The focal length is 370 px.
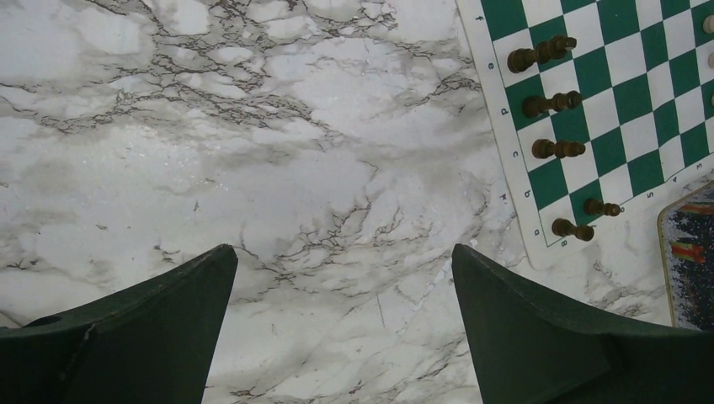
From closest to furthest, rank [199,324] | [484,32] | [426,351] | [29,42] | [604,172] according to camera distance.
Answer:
[199,324], [29,42], [484,32], [426,351], [604,172]

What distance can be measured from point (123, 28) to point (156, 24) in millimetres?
18

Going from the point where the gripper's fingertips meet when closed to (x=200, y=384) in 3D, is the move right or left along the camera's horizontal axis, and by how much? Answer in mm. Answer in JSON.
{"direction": "left", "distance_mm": 44}

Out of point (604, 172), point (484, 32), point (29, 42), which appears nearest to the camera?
point (29, 42)

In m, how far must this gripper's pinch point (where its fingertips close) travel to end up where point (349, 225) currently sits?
0.123

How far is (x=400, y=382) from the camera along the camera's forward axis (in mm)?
306

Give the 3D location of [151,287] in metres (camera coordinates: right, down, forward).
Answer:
(-0.056, 0.022, 0.097)

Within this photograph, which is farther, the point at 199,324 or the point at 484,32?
the point at 484,32

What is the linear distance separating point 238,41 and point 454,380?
320 mm

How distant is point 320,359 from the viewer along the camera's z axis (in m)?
0.282

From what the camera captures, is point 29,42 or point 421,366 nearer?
point 29,42

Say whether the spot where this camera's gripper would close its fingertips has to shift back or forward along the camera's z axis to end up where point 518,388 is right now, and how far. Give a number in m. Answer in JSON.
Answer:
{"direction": "back", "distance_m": 0.060}

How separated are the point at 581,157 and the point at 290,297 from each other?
0.926 feet

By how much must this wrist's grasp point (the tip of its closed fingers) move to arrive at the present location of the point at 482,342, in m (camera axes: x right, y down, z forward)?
(0.046, 0.024, -0.035)

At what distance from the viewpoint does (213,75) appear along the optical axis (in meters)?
0.230

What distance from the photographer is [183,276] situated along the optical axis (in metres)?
0.105

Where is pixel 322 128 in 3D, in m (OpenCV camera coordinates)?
(-0.026, -0.055, 0.256)

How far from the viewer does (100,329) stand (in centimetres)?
7.1

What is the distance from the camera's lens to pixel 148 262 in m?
0.235

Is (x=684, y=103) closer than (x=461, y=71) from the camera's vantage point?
No

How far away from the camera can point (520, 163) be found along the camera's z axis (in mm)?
309

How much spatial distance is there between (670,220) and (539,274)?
156 millimetres

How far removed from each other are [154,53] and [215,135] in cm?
5.8

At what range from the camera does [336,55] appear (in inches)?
9.89

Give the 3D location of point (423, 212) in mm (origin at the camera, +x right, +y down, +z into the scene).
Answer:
(50, 5, 289)

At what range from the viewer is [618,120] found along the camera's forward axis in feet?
1.098

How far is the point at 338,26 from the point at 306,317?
21.0 cm
